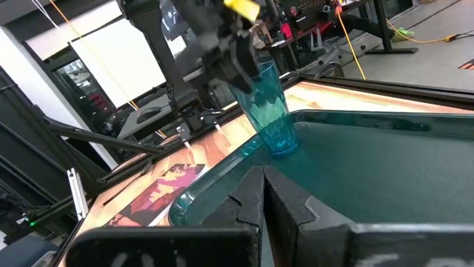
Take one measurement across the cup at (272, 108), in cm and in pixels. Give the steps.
True span ≈ 6.7 cm
Endpoints: (250, 121), (285, 102)
Apparent span = √((285 - 250)² + (121 - 102)²) = 40 px
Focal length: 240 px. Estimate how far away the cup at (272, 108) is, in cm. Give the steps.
Distance = focal length · true span / apparent span = 240 · 6.7 / 40 = 40.2 cm
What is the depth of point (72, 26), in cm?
287.3
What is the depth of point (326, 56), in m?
3.52
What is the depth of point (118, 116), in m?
3.14
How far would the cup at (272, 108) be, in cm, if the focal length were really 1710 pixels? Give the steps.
Distance = focal length · true span / apparent span = 1710 · 6.7 / 40 = 286.4 cm
